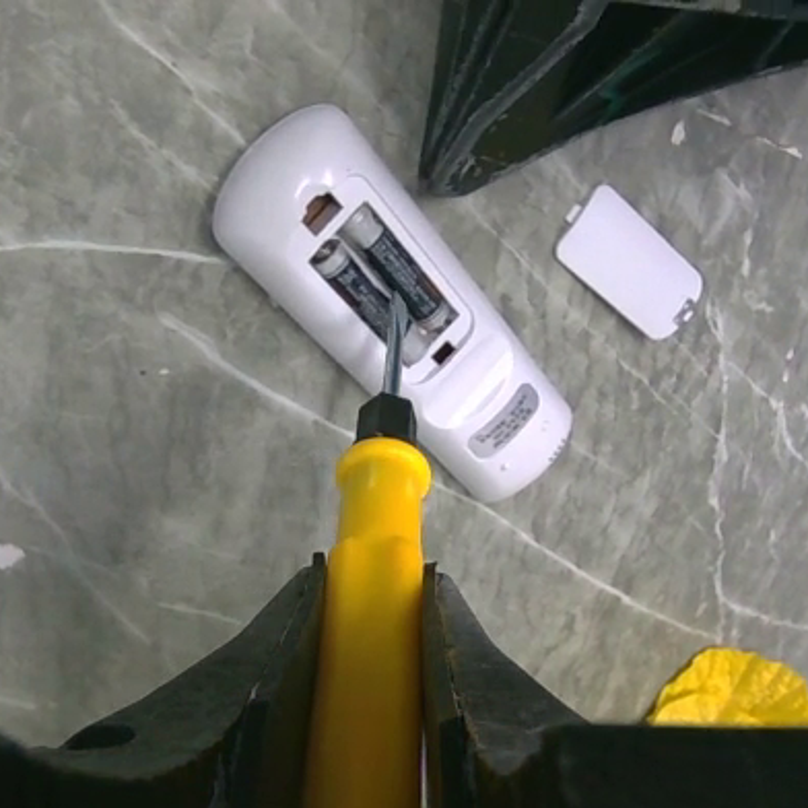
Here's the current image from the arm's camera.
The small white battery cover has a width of 2.8cm.
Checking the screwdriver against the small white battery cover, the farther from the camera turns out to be the small white battery cover.
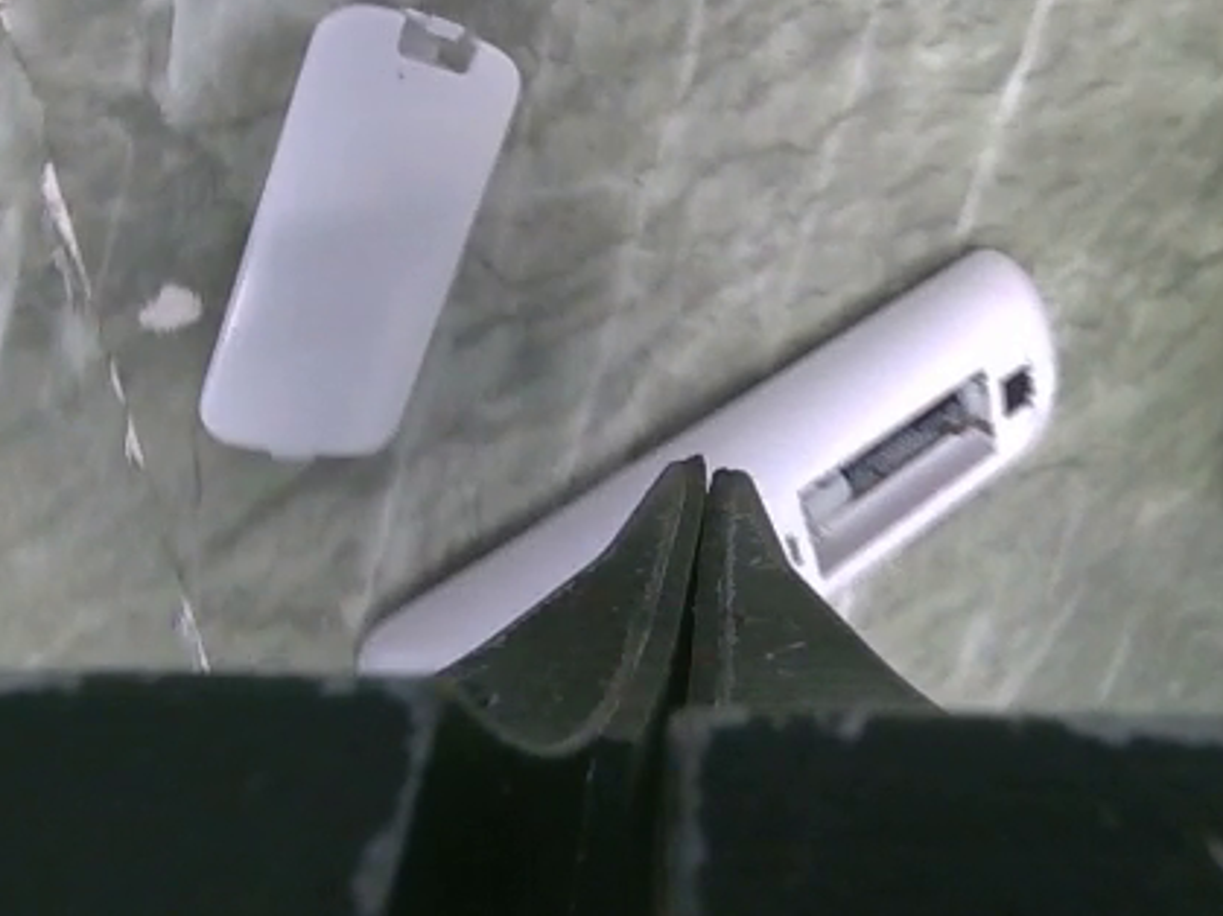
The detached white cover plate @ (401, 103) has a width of 2.6cm.
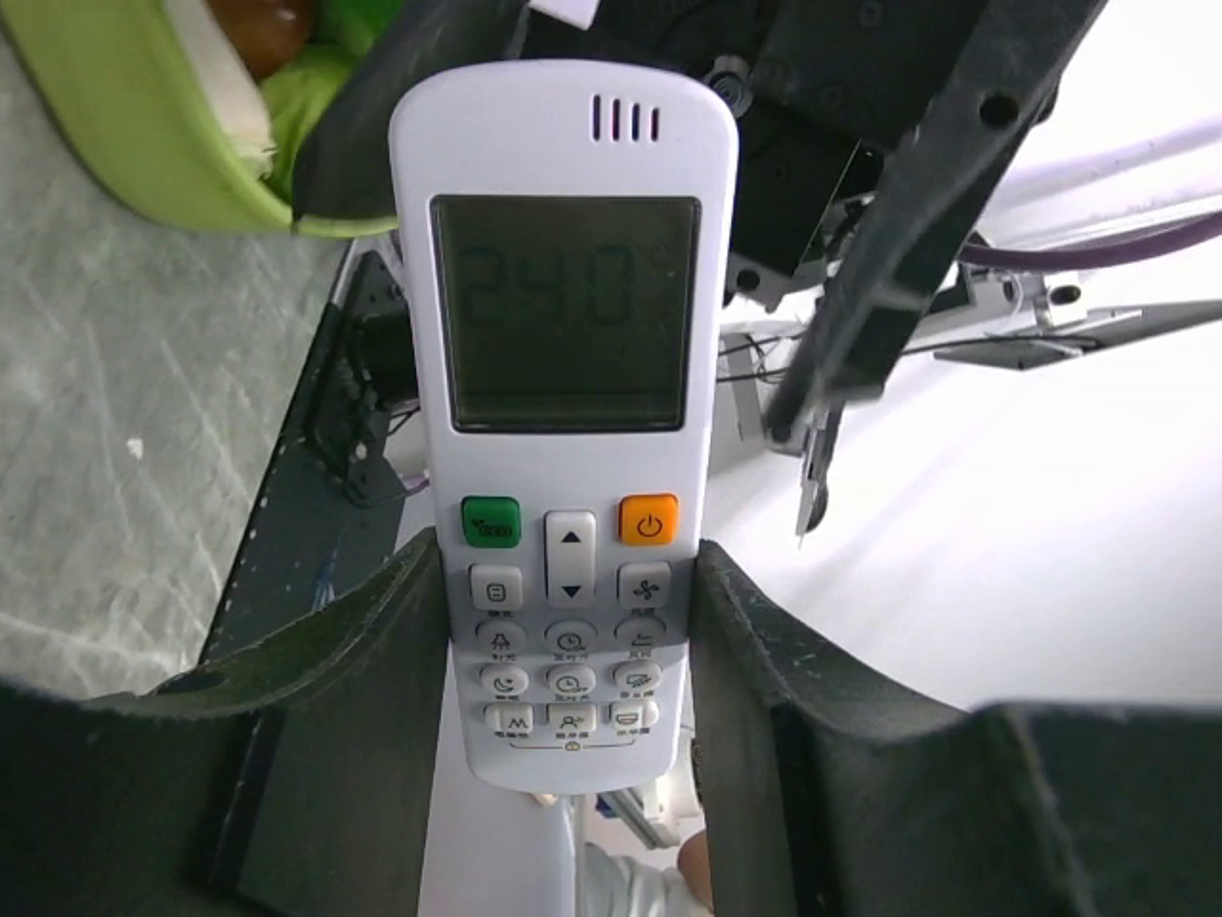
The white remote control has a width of 4.4cm.
